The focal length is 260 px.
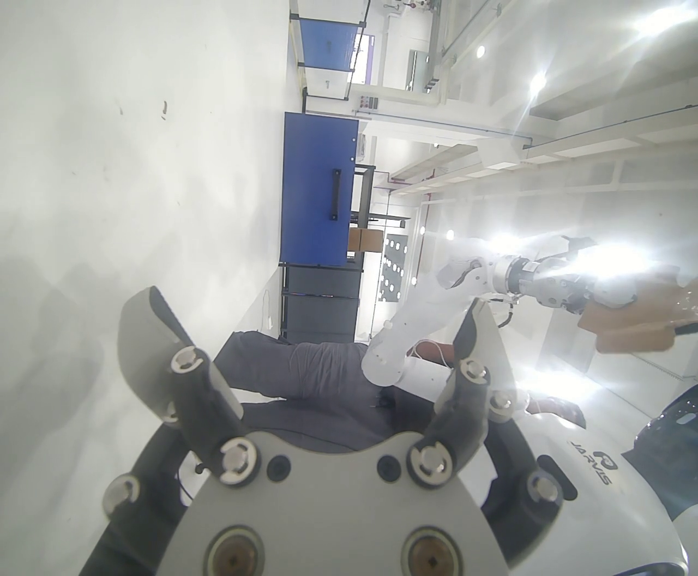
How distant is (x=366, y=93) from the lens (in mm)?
5145

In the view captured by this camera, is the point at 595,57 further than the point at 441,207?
No

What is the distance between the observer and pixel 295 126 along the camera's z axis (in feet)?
2.15

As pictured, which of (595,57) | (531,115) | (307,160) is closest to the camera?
(307,160)

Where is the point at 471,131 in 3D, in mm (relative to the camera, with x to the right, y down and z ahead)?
(2689, -3149, 5119)

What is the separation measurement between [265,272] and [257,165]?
195 millimetres

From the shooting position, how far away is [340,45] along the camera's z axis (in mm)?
3910

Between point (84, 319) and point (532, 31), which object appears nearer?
point (84, 319)

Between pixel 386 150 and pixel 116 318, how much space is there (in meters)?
7.75

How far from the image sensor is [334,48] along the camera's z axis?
156.44 inches

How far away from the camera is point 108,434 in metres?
0.12

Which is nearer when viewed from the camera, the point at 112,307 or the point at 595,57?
the point at 112,307

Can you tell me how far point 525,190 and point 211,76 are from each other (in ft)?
21.55

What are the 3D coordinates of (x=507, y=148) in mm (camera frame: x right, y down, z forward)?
(3387, -2803, 5060)

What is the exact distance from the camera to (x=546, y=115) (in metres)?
4.46

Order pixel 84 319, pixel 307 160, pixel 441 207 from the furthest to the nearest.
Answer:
pixel 441 207 → pixel 307 160 → pixel 84 319

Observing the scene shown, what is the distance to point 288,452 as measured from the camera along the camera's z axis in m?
0.06

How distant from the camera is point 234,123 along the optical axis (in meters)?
0.28

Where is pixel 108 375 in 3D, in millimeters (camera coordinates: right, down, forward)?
(-109, 42, 117)

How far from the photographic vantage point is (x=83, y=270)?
0.334 ft

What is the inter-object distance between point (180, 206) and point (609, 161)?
5961 millimetres

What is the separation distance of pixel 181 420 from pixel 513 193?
684.6 cm

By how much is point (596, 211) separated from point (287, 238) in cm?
564.6
